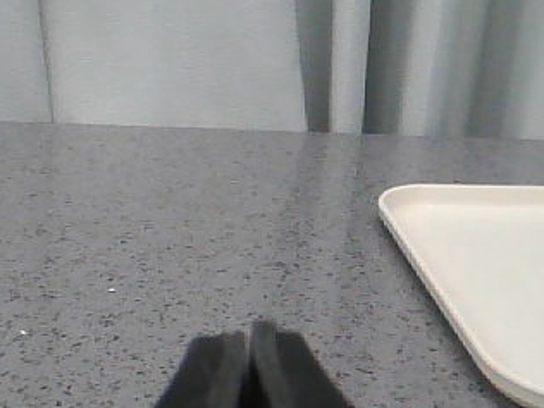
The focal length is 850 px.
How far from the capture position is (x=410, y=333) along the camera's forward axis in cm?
34.3

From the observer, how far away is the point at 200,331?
1.090 feet

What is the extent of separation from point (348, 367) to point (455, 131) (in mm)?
380

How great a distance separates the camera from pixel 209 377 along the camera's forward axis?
0.317 ft

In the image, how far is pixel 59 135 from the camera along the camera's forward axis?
0.576m

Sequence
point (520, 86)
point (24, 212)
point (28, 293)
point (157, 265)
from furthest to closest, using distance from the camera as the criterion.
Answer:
point (520, 86) > point (24, 212) > point (157, 265) > point (28, 293)

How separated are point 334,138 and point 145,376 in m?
0.344

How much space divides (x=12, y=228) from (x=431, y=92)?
339mm

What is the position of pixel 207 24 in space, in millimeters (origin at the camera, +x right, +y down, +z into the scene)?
(-45, -125, 590)

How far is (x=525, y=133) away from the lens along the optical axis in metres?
0.651

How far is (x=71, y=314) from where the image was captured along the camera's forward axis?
1.110 ft

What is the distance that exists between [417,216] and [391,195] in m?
0.018

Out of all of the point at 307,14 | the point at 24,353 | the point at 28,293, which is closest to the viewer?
the point at 24,353

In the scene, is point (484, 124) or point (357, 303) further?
point (484, 124)

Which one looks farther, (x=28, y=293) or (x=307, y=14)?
(x=307, y=14)

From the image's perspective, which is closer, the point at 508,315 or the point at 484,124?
the point at 508,315

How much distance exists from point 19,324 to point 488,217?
0.262 metres

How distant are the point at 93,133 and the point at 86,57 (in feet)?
0.178

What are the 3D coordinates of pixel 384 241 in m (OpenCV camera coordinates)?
(0.057, 0.019, 0.432)

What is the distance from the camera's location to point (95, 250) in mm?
397

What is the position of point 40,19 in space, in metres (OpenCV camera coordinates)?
(-0.159, -0.126, 0.578)

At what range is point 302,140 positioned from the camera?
1.976 feet

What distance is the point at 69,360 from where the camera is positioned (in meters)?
0.305
